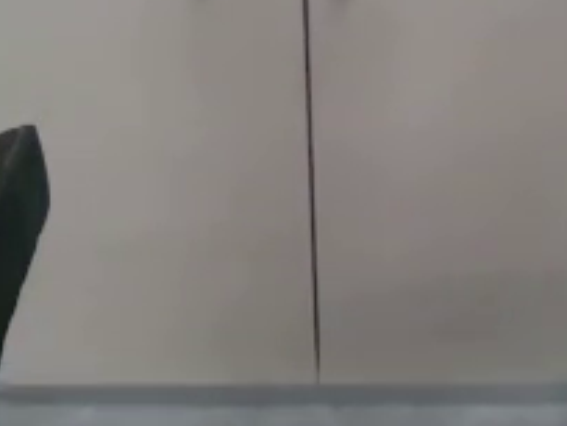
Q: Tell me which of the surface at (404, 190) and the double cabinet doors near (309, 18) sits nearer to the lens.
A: Looks like the double cabinet doors near (309, 18).
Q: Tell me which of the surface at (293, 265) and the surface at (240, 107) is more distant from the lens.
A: The surface at (293, 265), I'd say.
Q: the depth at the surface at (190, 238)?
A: Estimated at 68.4 cm.
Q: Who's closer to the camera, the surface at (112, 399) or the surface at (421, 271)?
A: The surface at (421, 271) is closest.
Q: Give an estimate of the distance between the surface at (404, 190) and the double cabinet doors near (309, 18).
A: About 16.2 cm, straight-line.
